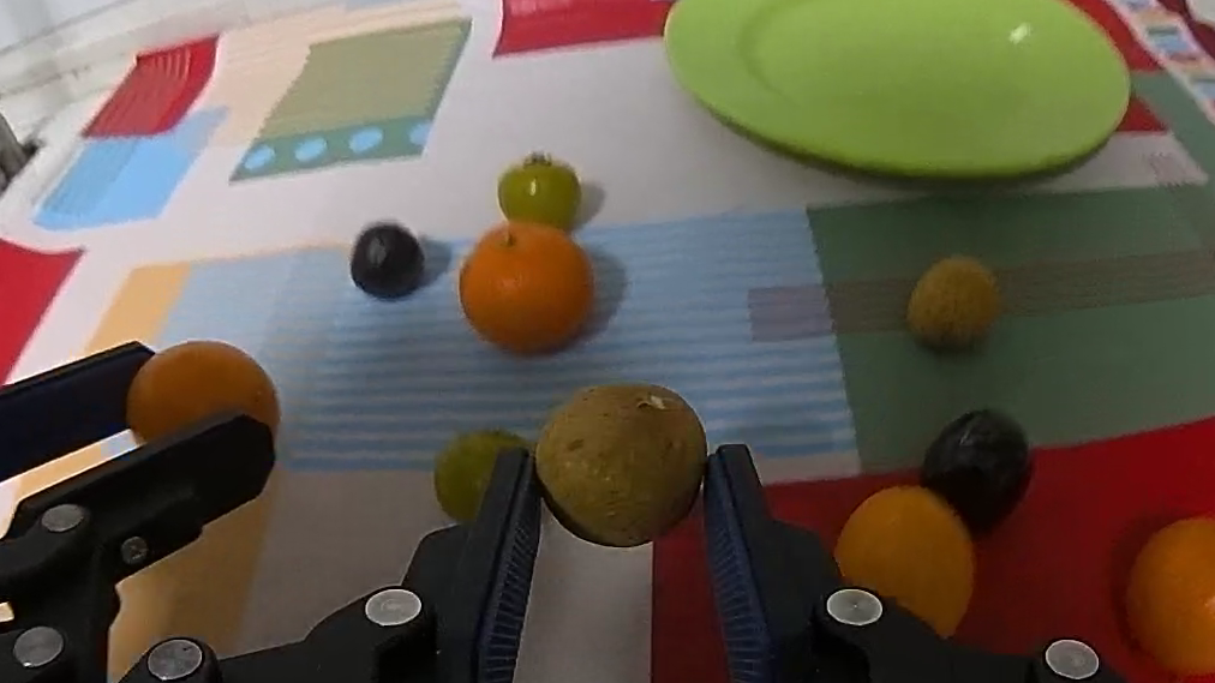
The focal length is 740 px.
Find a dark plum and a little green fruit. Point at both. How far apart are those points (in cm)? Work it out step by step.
Dark plum: pixel (385, 261), depth ≈ 24.0 cm
Little green fruit: pixel (539, 191), depth ≈ 25.3 cm
Difference across the image ≈ 5.6 cm
Depth difference = 25.3 − 24.0 = 1.3 cm
Distance = √(difference across the image² + depth difference²) = √(5.6² + 1.3²) = 5.7 cm
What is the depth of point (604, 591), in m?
0.17
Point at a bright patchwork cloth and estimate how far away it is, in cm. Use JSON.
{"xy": [1031, 309], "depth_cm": 21.3}
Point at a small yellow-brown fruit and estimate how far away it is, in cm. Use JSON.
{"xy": [953, 303], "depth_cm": 19.6}
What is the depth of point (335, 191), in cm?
30.7
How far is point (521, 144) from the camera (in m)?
0.31
